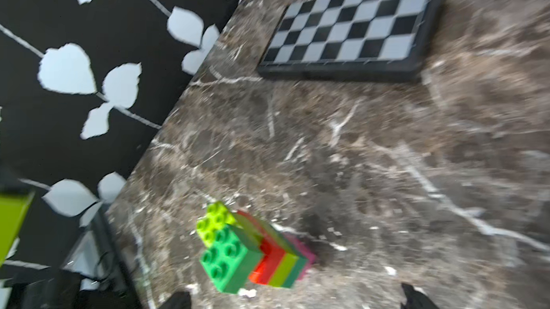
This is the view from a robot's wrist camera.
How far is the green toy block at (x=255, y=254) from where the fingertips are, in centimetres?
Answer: 9.4 cm
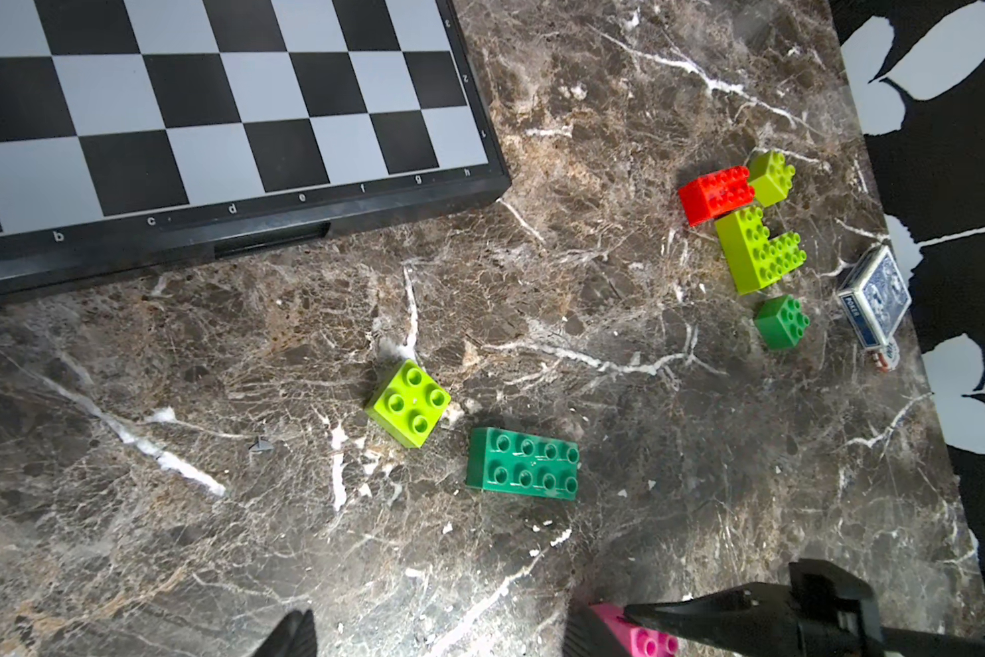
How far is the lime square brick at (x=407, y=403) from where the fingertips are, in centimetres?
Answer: 13.8 cm
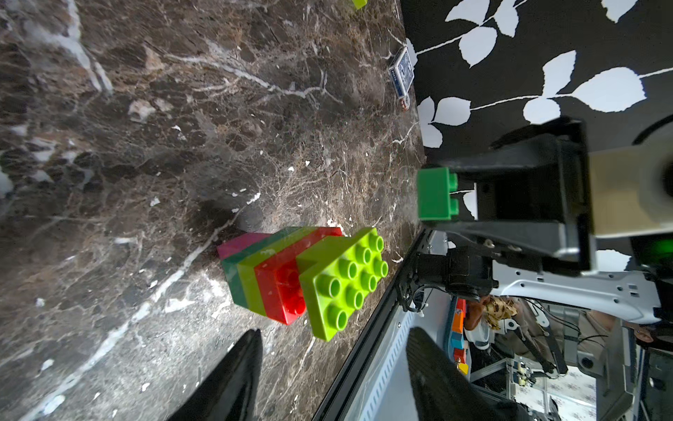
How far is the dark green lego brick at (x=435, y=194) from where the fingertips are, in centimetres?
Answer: 10.5 cm
